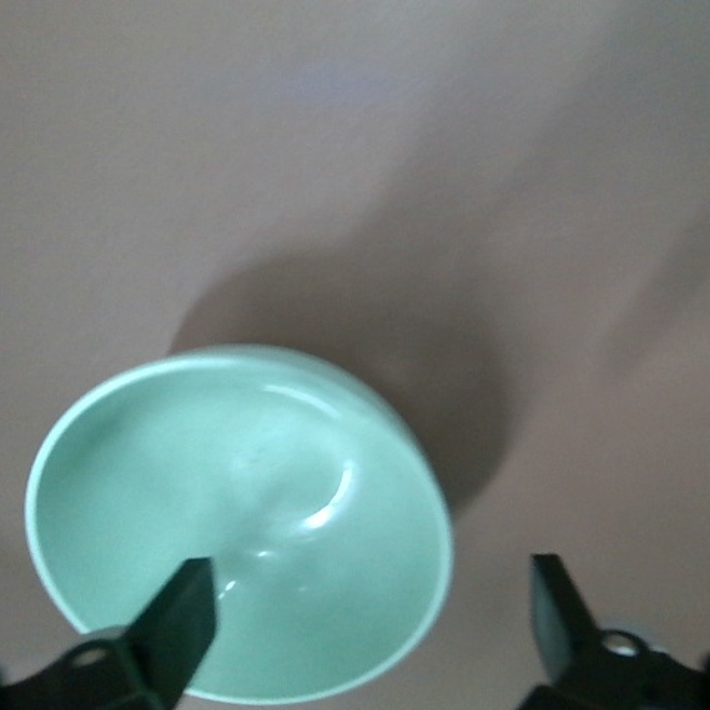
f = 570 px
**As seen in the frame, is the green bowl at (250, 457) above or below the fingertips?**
above

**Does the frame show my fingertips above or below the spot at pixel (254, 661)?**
above

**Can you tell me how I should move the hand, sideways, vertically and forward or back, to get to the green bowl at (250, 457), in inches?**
left: 2.0, up: 0.6, forward: 2.2

